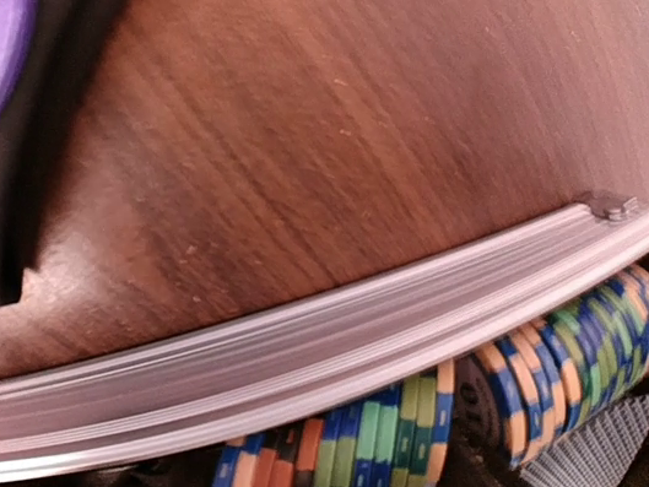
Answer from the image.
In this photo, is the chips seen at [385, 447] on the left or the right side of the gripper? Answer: Right
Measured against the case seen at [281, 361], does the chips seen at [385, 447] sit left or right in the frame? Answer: Right
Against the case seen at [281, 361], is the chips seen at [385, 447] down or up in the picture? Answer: Down
